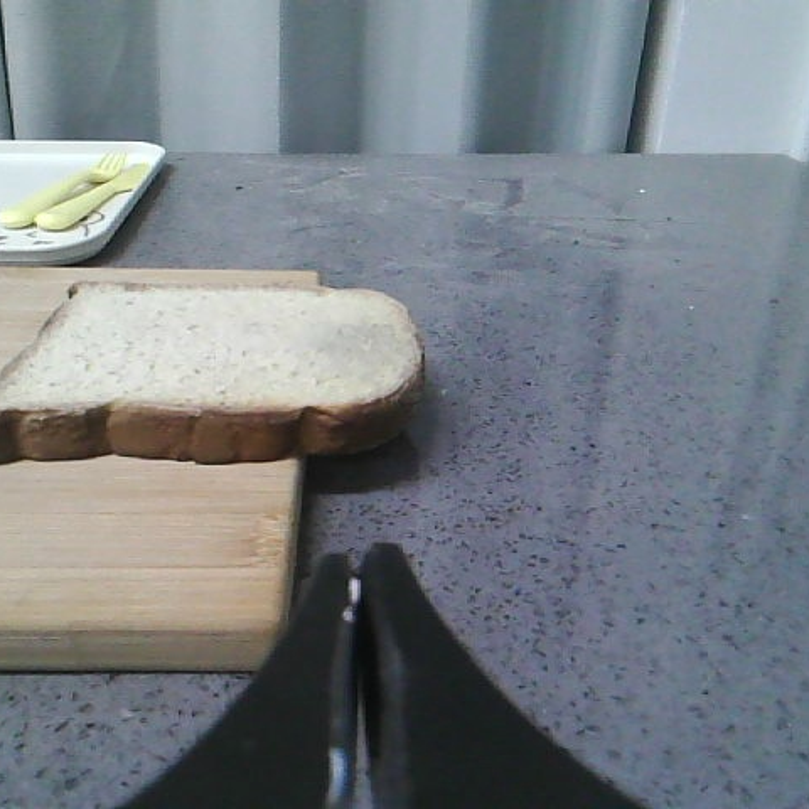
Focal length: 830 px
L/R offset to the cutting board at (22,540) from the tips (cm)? 9 centimetres to the left or so.
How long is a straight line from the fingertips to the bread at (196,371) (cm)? Roughly 17 centimetres.
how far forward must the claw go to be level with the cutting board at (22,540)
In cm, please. The cutting board at (22,540): 10 centimetres.
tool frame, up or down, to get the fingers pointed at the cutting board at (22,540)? Move down.
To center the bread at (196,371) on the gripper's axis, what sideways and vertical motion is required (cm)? It's 6 centimetres to the left and 2 centimetres down.
